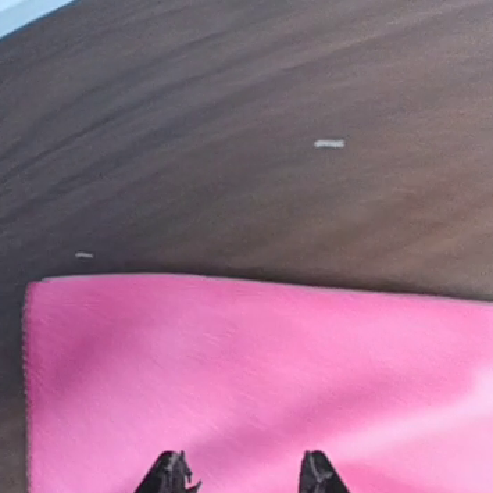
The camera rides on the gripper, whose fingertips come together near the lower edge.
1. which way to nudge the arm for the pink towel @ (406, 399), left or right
Right.
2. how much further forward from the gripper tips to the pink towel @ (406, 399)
63 millimetres.
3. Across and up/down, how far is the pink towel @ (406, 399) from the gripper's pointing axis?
65 millimetres to the right, 43 millimetres down.
